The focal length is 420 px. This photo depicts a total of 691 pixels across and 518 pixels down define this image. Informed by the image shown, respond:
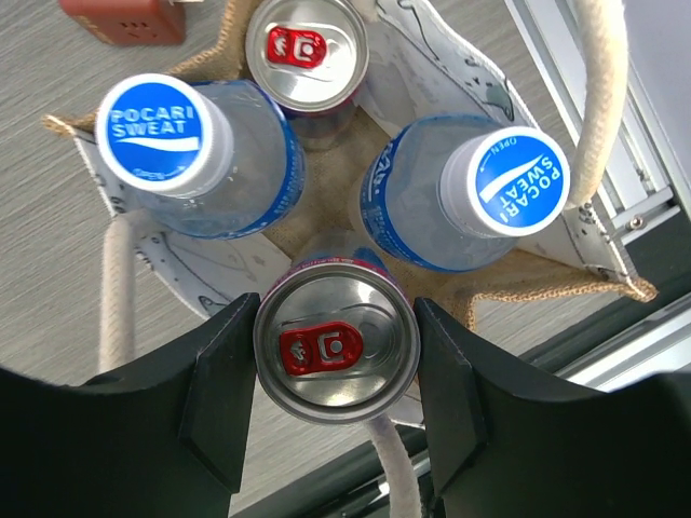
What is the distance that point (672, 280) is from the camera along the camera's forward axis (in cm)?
35.3

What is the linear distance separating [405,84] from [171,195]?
0.15 meters

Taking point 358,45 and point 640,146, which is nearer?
point 358,45

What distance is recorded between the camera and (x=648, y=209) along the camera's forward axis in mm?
348

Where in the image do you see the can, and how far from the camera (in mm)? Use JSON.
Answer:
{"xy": [335, 342], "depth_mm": 126}

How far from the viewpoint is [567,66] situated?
0.33 metres

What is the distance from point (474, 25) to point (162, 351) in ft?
1.04

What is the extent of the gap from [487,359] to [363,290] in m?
0.05

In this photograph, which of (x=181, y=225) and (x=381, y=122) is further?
(x=381, y=122)

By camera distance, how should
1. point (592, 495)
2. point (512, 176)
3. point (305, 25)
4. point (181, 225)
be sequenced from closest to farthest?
point (592, 495)
point (512, 176)
point (181, 225)
point (305, 25)

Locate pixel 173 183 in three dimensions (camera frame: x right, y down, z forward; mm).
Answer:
(-44, -19, 107)

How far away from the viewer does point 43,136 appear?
301mm

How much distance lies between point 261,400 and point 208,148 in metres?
0.26

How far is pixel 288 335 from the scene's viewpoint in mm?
125

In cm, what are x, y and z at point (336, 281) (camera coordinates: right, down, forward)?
(-0.3, 0.7, 12.9)

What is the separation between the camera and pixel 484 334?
33.0cm

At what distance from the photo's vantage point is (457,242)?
0.15 metres

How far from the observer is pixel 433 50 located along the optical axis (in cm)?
17.2
